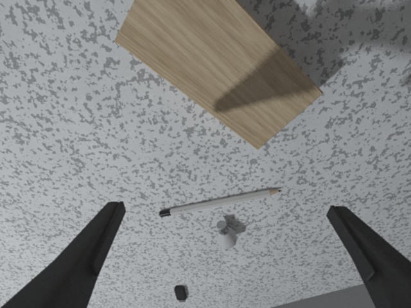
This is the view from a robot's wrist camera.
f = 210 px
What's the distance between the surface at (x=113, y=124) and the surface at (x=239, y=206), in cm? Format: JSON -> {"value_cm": 15.3}
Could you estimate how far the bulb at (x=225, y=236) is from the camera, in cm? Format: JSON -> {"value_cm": 23.4}
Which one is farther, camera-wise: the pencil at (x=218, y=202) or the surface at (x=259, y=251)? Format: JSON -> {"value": "surface at (x=259, y=251)"}
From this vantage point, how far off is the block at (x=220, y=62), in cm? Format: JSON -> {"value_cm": 11.9}
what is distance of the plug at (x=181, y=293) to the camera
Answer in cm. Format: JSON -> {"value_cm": 34.4}
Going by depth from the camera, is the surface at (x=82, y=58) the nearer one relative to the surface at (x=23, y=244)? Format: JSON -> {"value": true}
